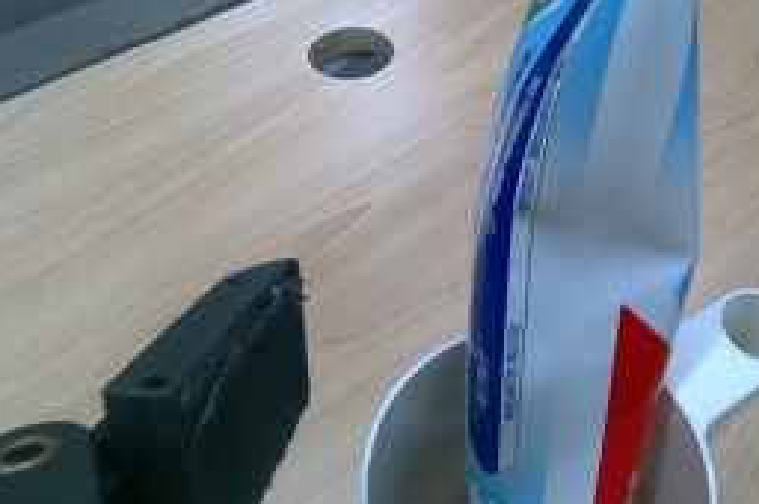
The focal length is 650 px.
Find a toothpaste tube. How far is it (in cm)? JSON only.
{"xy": [588, 220], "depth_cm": 11.2}
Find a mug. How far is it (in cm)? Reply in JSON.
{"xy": [724, 357], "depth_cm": 15.3}
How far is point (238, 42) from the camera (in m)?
0.381
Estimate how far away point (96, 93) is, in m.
0.350
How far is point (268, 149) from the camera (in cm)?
32.9
